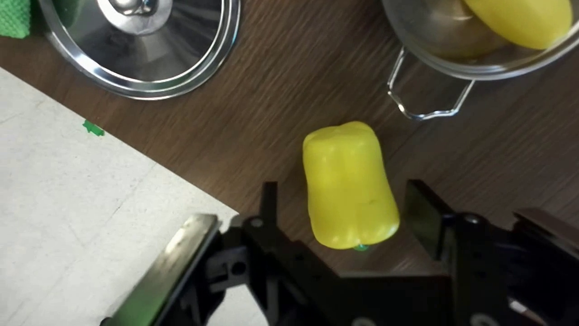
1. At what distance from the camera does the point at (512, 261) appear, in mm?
about 114 mm
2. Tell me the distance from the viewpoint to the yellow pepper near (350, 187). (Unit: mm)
about 168 mm
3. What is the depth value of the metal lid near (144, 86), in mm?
about 177 mm
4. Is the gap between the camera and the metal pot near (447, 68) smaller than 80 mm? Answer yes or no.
no
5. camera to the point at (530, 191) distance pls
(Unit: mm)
about 207 mm
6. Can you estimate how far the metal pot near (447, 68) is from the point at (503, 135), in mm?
about 75 mm
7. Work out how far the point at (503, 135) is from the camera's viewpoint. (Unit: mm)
about 192 mm
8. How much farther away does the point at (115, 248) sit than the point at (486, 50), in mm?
about 910 mm
